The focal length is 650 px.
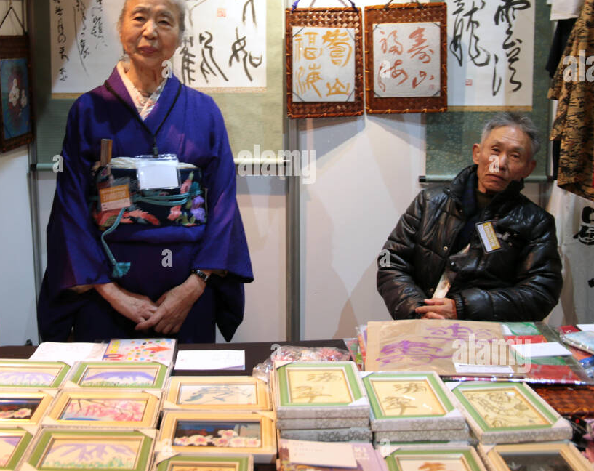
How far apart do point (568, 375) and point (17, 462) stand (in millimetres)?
1143

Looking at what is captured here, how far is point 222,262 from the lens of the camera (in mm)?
2187

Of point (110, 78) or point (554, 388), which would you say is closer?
point (554, 388)

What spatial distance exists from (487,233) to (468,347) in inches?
33.0

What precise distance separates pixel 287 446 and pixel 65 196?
126 cm

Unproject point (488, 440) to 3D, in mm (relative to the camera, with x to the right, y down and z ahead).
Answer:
(350, 372, 1228)

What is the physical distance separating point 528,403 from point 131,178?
54.0 inches

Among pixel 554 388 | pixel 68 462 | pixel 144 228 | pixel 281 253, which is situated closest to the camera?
pixel 68 462

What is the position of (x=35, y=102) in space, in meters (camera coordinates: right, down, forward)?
(-1.25, -0.64, 3.06)

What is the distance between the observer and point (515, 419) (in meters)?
1.28

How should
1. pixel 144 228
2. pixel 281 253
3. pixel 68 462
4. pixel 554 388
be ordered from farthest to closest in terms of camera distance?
pixel 281 253
pixel 144 228
pixel 554 388
pixel 68 462

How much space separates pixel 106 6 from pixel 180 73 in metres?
0.47

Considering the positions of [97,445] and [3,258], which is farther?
[3,258]

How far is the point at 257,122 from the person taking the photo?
3.12m

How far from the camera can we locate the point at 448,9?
3.12 m

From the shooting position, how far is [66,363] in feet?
5.02

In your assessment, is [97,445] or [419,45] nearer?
[97,445]

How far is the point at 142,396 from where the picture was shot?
1.37 meters

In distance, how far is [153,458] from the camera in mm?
1185

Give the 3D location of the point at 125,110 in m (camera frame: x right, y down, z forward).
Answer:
(-0.57, -0.42, 2.14)

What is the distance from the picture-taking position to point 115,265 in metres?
2.16

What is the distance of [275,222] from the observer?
127 inches

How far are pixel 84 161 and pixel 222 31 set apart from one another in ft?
3.97
